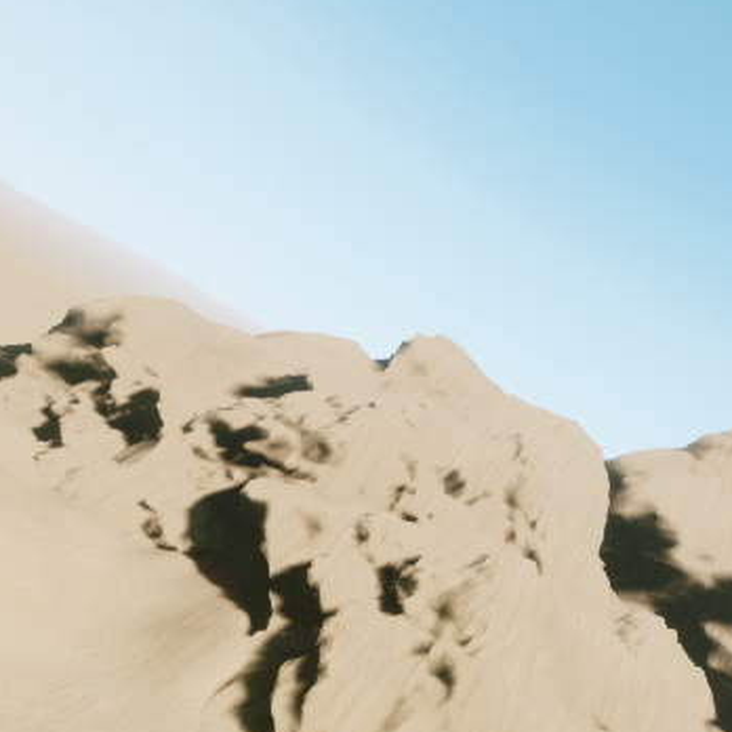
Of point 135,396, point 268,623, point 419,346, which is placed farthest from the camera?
point 419,346

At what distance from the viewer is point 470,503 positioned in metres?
59.5

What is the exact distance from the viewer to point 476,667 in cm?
3344

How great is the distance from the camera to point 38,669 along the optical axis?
32.8m

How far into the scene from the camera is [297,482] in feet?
182

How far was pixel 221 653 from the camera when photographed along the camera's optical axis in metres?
37.9

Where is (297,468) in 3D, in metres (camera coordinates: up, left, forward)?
(-8.51, 5.04, 56.34)

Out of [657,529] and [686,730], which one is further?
[657,529]

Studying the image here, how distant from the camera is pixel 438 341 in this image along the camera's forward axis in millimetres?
74947

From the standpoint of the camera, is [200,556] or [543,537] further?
[543,537]

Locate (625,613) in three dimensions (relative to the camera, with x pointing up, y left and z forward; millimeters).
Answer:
(-24988, -26069, 63264)

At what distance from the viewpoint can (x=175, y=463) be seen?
5903cm

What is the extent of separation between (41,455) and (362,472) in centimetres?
2517

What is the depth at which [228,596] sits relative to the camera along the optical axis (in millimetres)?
45233

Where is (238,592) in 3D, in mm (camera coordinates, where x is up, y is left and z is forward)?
(-14974, 7862, 45931)

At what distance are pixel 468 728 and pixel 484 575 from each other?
11918 mm

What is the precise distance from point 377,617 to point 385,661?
4.20 m

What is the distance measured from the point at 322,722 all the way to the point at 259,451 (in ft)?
94.6

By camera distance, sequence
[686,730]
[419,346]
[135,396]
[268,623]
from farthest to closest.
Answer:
1. [419,346]
2. [135,396]
3. [686,730]
4. [268,623]

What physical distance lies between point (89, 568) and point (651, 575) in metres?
57.3

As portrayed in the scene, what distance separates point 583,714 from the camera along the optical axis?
140 ft

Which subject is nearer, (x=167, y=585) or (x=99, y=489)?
(x=167, y=585)

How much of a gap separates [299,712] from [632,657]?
1165 inches
